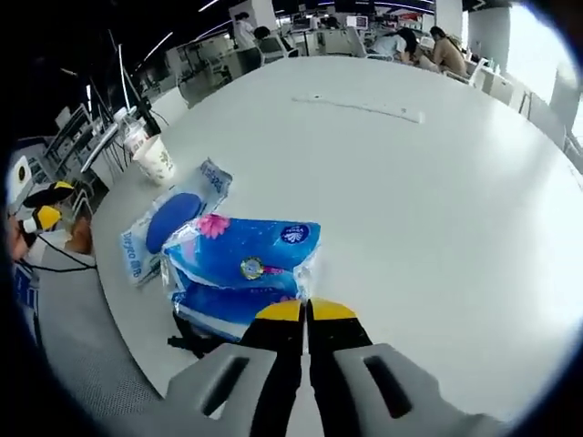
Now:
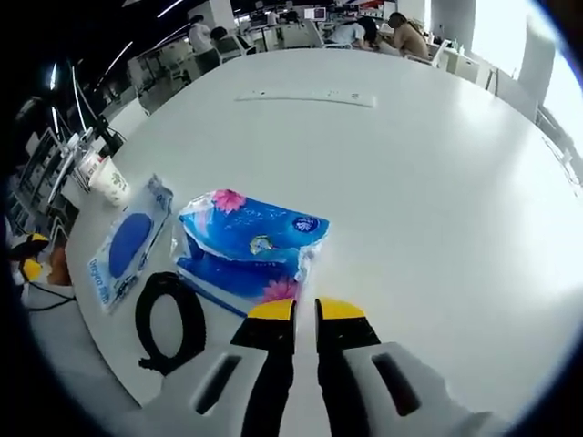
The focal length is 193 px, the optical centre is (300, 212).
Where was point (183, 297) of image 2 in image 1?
hidden
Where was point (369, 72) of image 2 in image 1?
[414, 88]
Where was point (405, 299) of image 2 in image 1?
[441, 297]
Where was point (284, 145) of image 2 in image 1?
[342, 148]
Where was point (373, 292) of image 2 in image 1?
[416, 287]
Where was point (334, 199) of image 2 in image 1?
[388, 203]
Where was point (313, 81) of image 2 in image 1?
[364, 91]
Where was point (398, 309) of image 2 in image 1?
[435, 304]
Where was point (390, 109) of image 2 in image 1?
[434, 127]
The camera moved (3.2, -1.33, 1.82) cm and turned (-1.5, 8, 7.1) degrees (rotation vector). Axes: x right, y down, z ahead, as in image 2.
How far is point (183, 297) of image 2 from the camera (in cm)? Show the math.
Match in image 1: hidden, so can't triangulate
Estimated depth ≈ 14.9 cm
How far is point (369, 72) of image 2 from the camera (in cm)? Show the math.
Match in image 1: (414, 88)
Lens distortion: too large to triangulate
Estimated depth ≈ 40.0 cm
